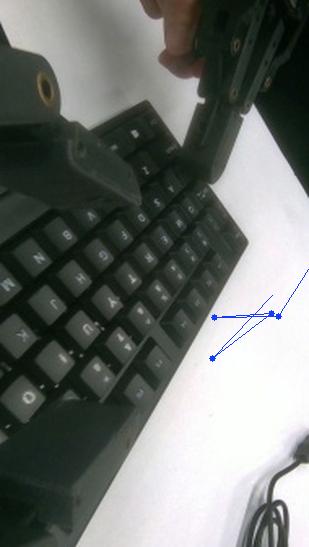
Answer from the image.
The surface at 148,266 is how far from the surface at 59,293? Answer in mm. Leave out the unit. 55
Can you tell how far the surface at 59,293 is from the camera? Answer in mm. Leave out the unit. 155
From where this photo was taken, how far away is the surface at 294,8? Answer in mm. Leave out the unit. 182
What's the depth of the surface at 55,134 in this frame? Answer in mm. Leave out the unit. 67
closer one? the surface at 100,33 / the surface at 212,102 surface at 212,102
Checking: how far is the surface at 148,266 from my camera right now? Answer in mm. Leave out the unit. 192
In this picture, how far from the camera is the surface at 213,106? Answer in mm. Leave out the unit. 187
